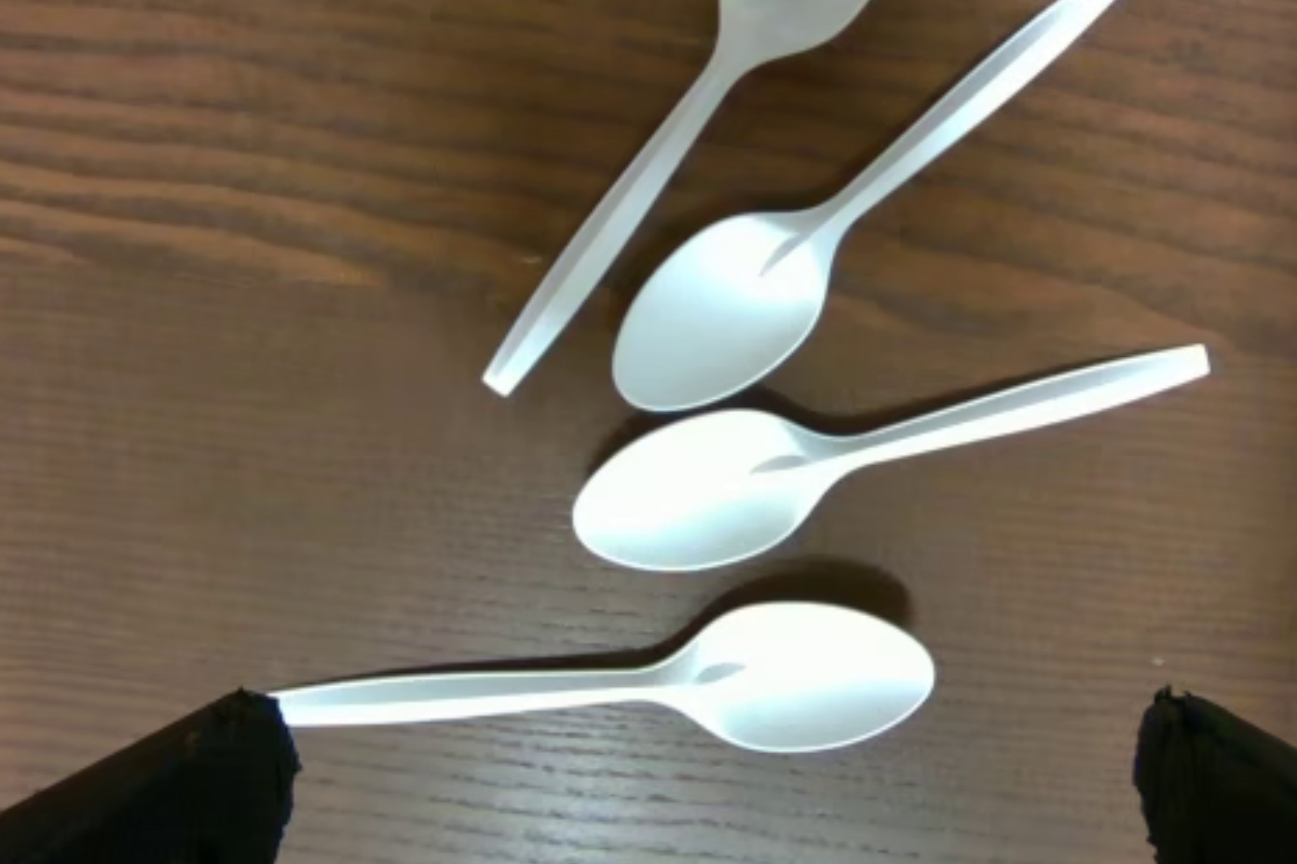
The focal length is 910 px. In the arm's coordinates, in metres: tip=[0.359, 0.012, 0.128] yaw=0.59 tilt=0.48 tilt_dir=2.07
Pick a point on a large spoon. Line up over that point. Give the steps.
Large spoon: at (795, 675)
Going straight down, the gripper lands at: (676, 572)
Offset right in the picture ≈ 0.030 m
Offset up in the picture ≈ -0.026 m
Picture right, in the arm's axes = (cos(yaw), sin(yaw)) = (cos(0.59), sin(0.59)) = (0.831, 0.556)
Picture up, in the arm's axes = (-sin(yaw), cos(yaw)) = (-0.556, 0.831)
Move = offset right · picture right + offset up · picture up = 0.030 · (0.831, 0.556) + (-0.026) · (-0.556, 0.831) = (0.039, -0.005) m
Target = tip + move = (0.359, 0.012) + (0.039, -0.005) = (0.398, 0.007) m
Distance to move = √(0.039² + (-0.005)²) = 0.039 m
Lined up before the move (within 0.02 m)? 0.039 ≥ 0.02, so no
